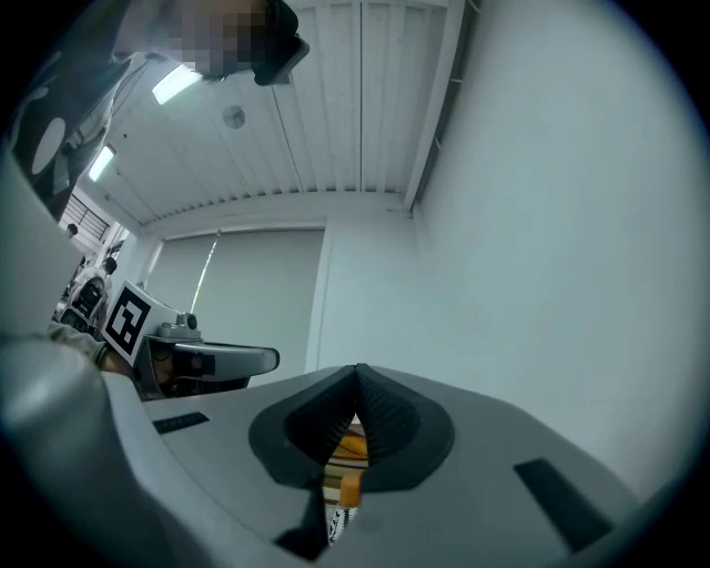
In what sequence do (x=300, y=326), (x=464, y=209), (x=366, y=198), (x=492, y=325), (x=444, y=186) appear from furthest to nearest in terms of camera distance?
(x=366, y=198) → (x=300, y=326) → (x=444, y=186) → (x=464, y=209) → (x=492, y=325)

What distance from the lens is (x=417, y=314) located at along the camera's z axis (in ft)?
4.265

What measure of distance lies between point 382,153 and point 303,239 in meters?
1.177

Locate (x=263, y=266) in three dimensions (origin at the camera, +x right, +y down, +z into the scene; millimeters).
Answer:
(-982, -169, 1646)

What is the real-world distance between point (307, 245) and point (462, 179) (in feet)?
4.922

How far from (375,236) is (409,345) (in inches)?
40.53

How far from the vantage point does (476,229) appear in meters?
0.784

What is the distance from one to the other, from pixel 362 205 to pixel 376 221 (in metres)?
0.233

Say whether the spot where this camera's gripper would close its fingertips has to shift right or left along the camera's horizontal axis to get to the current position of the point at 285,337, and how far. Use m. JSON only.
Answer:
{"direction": "left", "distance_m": 0.606}

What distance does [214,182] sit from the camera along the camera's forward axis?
1453 millimetres

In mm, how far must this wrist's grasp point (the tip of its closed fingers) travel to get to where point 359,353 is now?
1191

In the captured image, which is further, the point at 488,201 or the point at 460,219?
the point at 460,219

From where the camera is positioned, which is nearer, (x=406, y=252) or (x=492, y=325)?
(x=492, y=325)

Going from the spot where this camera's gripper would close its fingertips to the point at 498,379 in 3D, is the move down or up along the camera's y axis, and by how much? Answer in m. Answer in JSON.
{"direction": "down", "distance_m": 0.376}

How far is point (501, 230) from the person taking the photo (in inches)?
23.43

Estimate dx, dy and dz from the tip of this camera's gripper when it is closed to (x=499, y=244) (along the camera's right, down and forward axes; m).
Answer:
(0.662, -0.226, 0.508)

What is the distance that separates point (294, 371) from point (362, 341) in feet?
2.075

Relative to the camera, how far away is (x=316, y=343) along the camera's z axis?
1.216 metres

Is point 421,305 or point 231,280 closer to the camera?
point 421,305

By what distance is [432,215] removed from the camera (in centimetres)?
139.2

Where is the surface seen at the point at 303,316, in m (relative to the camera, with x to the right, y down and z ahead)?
(-0.465, 0.303, 1.435)

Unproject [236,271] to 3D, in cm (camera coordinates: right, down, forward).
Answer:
(-132.1, -12.7, 163.2)

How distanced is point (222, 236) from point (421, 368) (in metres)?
2.663

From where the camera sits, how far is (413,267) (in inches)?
57.54

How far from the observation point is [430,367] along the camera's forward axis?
1.119 metres

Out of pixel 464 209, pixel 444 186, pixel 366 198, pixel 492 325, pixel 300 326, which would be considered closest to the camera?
pixel 492 325

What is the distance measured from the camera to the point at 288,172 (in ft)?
4.870
